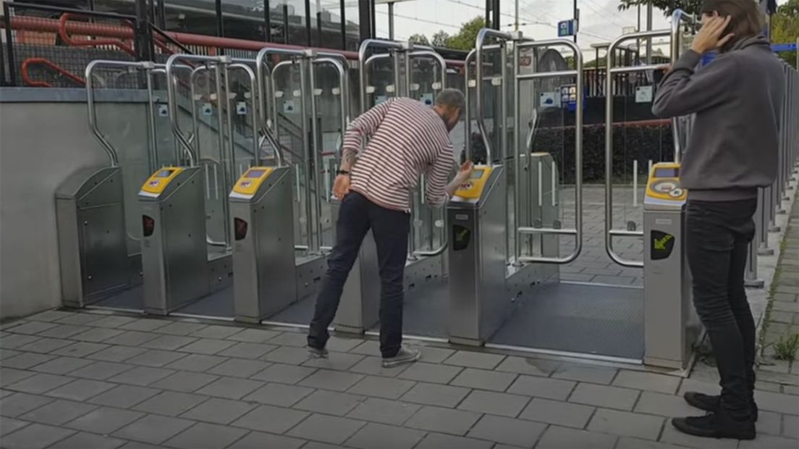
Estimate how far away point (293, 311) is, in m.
5.441
